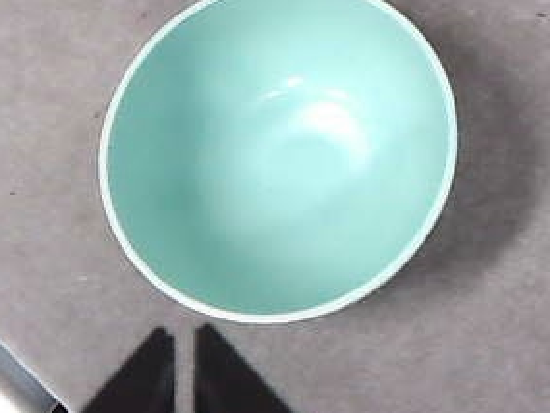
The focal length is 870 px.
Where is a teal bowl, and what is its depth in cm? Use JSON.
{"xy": [276, 143], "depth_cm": 34.2}
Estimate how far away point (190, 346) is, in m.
0.330
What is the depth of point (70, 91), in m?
0.384
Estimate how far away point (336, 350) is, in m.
0.311
